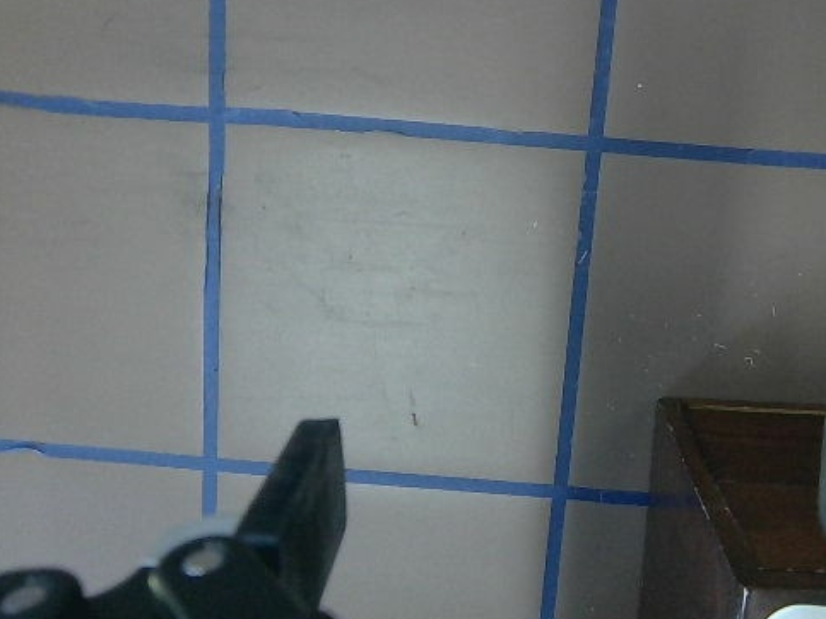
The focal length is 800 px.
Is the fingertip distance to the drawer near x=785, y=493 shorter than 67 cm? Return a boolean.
true
